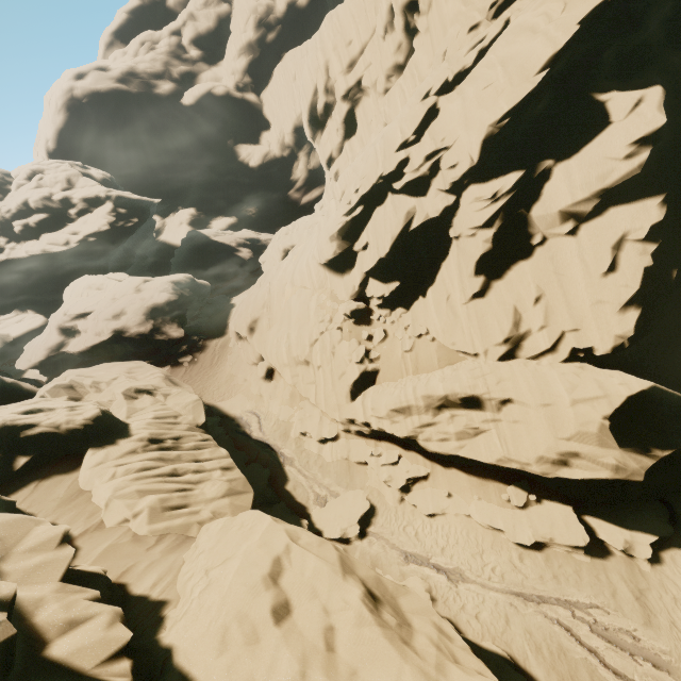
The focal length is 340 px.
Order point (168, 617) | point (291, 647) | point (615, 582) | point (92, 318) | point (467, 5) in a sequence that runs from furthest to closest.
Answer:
point (92, 318), point (467, 5), point (615, 582), point (168, 617), point (291, 647)

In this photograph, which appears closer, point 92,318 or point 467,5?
point 467,5

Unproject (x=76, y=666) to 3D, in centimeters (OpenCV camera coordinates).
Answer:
(-455, 561, 586)

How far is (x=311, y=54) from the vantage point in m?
35.8

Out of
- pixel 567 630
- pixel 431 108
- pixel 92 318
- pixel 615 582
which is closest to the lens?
pixel 567 630

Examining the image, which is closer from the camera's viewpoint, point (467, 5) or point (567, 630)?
point (567, 630)

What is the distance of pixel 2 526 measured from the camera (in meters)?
8.04

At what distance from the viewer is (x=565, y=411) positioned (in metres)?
12.2

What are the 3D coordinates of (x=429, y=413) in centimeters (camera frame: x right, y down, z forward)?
(391, 321, 1498)

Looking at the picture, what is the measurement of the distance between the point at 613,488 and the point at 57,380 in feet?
86.8

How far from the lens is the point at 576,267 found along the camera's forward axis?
508 inches

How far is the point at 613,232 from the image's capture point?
11852 millimetres

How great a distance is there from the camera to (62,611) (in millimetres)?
6656

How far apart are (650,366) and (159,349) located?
3489 centimetres

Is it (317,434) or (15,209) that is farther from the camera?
(15,209)

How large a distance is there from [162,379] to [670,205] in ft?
84.8

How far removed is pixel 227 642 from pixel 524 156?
17451 millimetres

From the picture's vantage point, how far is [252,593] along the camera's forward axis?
827 centimetres

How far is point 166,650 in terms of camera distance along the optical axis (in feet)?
23.2

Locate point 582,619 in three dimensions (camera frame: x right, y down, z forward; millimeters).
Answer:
(7459, 8607, 10492)

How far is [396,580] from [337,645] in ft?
18.0

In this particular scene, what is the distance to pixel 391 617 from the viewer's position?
845cm

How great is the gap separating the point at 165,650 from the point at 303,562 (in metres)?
3.49
